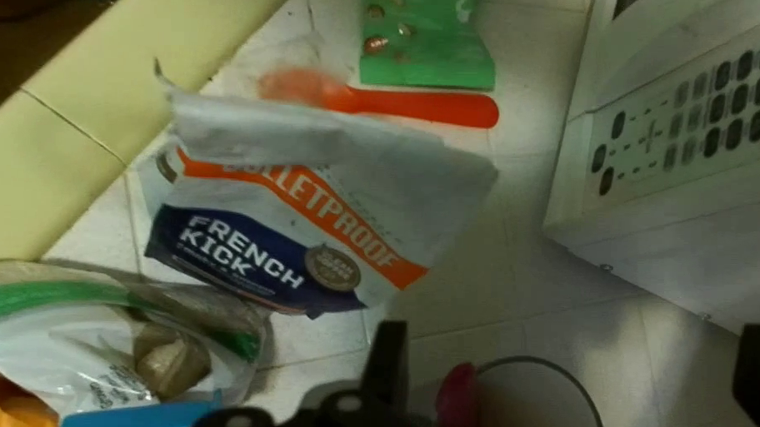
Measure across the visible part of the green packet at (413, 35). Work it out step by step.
True span ≈ 7.2 cm
Opposite edges: (360, 35), (478, 35)
Span in the image = 478 − 360 = 118 px
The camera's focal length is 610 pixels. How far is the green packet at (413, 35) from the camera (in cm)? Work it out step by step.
Distance = focal length × true span / span in the image = 610 × 7.2 / 118 = 37.2 cm
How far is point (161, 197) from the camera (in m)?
0.229
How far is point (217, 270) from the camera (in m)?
0.266
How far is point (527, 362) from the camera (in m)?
0.283
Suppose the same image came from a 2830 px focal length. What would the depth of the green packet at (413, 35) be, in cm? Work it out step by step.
Distance = focal length × true span / span in the image = 2830 × 7.2 / 118 = 172.7 cm
